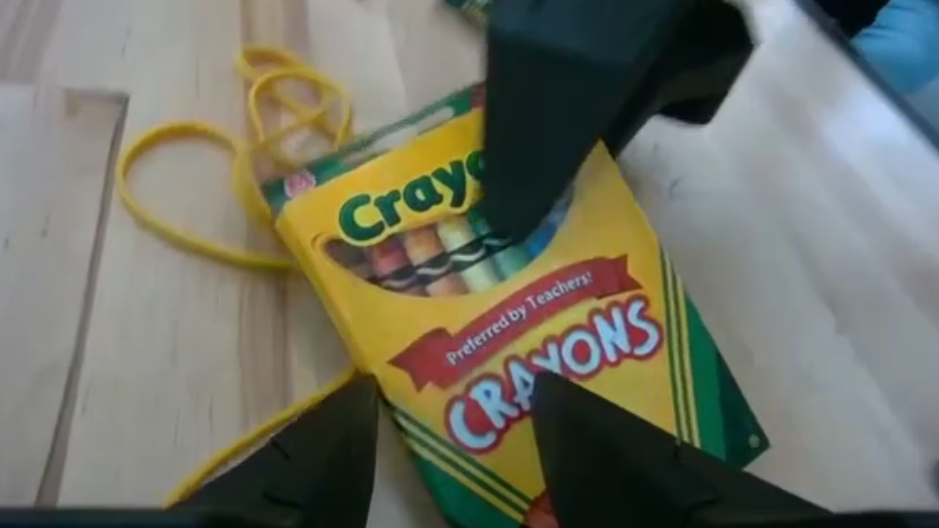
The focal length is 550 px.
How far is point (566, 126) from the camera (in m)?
0.101
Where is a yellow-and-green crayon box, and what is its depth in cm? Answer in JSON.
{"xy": [466, 311], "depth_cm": 11.2}
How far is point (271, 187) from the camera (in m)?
0.121
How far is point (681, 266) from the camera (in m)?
0.179
